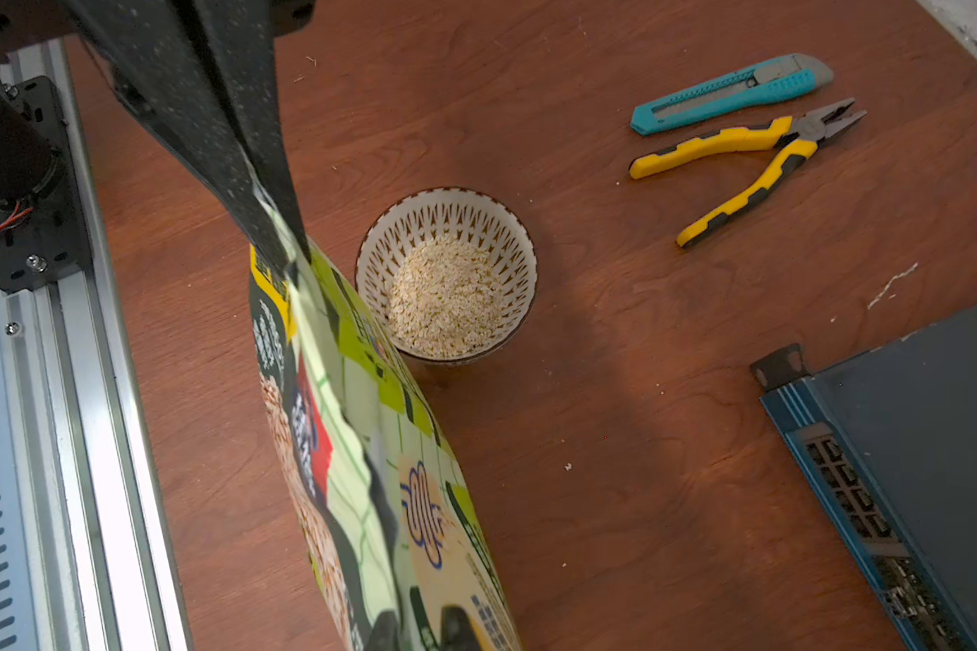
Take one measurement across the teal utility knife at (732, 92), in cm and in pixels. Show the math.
True span ≈ 16.7 cm
Opposite edges: (631, 122), (826, 66)
Span in the image = sqrt((826 - 631)^2 + (122 - 66)^2) = 203 px
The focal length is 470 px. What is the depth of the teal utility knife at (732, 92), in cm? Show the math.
Depth = focal length * true span / span in the image = 470 * 16.7 / 203 = 38.7 cm
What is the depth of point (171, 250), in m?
0.381
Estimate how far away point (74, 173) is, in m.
0.403
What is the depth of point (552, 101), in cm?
40.5
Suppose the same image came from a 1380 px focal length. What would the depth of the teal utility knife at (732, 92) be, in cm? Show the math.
Depth = focal length * true span / span in the image = 1380 * 16.7 / 203 = 113.5 cm
